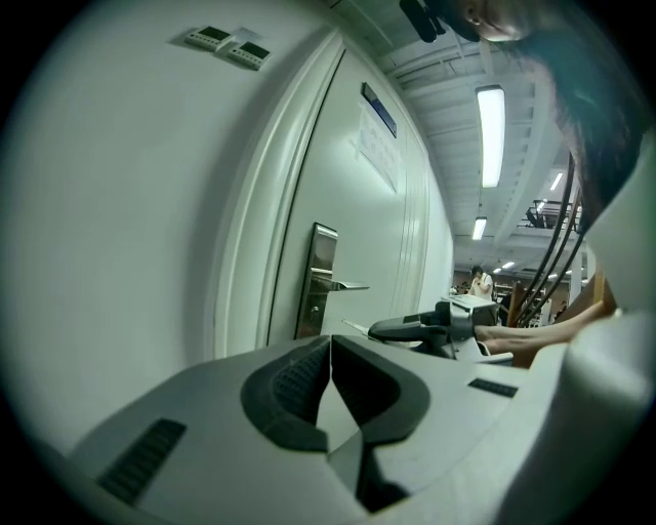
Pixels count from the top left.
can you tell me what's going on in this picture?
it's a wide fisheye view past a gripper toward a closed pale door, with a person leaning in on the right and a big indoor room behind them.
The plate at (320,279) — depth? Give it in millimetres. A rough figure will do. Leave out the unit.
344
is the camera less than 250 mm away from point (432,319)
yes
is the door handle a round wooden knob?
no, it's a shiny metal lever handle on a metal plate.
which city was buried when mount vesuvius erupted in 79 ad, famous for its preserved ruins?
pompeii was buried under ash and pumice from the eruption.
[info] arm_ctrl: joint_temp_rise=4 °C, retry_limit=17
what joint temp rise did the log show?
4 °c
Point (354,351) and point (373,315): which one is nearer to the camera?
point (354,351)
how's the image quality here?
it has a greenish tint and strong fisheye distortion, with dark corners around the frame.
Report the point-to-point distance between point (432,319) and the plate at (320,279). Give it in millimetres. A rough figure will do. Leave out the unit.
231
